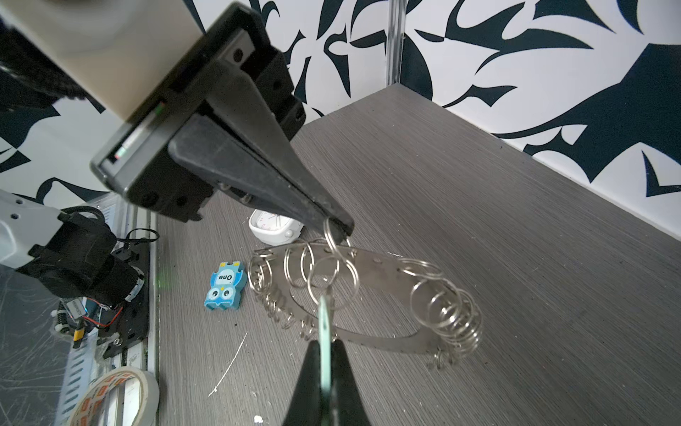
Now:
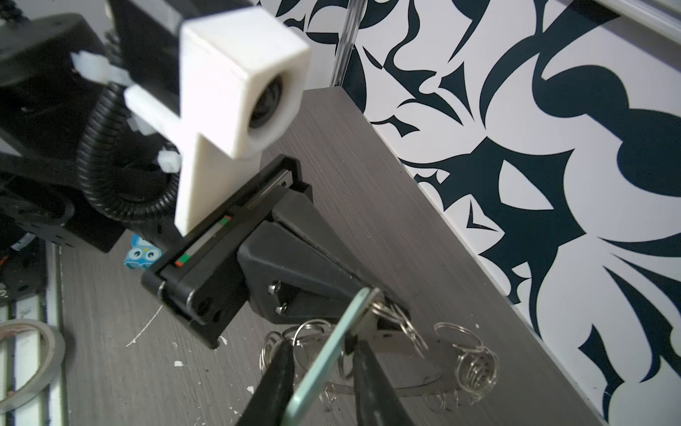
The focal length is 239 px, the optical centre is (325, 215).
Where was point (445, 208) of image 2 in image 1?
[591, 177]
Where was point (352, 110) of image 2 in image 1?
[418, 101]
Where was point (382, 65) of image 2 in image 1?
[443, 36]
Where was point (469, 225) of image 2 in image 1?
[653, 191]
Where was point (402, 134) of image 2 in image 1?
[491, 103]
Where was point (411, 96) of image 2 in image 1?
[492, 51]
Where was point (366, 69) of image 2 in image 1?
[424, 50]
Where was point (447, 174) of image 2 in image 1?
[582, 127]
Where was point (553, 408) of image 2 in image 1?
out of view
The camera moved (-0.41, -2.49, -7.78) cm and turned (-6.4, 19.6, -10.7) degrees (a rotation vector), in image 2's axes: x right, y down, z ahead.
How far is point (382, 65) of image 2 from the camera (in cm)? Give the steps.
Match in image 1: (443, 36)
Lens distortion: small, but non-square pixels can throw off triangulation
Depth by eye ≈ 65.9 cm
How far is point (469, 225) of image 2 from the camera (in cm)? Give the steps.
Match in image 1: (653, 191)
Lens distortion: small
Corrected for the turn = (653, 191) rotated by (6.4, -19.6, 10.7) degrees = (490, 212)
Disparity in x = 490 - 469 = 21 px
Pixels from centre = 490 - 325 = 165 px
Depth = (focal length * move right - pixels from centre * move ahead) / disparity = (239 * (-0.41) - 165 * (-7.78)) / 21 = (-97.99 - (-1283.7)) / 21 = 1185.71 / 21 = 56.5 cm
